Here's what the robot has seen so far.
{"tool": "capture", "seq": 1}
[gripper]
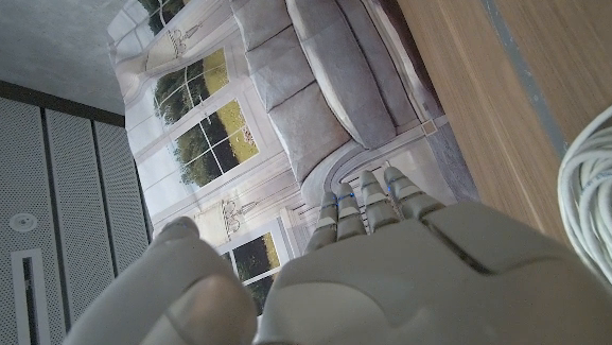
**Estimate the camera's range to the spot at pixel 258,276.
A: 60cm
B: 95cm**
A

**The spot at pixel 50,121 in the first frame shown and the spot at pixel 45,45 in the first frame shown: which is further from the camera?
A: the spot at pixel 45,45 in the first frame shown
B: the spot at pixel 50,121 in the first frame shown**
B

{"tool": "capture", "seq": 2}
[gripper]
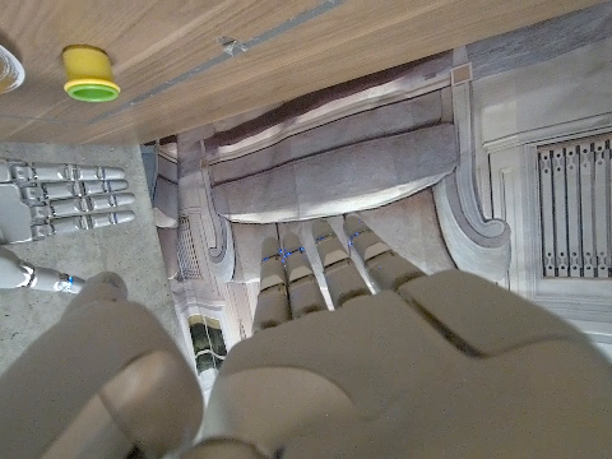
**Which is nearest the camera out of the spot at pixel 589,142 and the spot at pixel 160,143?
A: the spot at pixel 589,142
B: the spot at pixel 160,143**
A

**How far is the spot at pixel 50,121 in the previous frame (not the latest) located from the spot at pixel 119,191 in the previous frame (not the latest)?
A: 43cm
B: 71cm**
A

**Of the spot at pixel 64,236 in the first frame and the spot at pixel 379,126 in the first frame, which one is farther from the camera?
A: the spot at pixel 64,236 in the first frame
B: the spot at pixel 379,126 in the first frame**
A

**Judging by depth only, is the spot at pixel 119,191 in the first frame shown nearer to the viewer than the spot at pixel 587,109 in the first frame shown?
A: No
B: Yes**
A

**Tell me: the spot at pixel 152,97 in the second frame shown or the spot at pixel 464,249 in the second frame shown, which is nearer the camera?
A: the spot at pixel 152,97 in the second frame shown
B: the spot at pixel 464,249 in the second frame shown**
A

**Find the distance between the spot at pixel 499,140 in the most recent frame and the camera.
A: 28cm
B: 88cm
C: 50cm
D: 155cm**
C

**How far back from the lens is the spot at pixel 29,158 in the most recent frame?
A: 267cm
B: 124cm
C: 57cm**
C

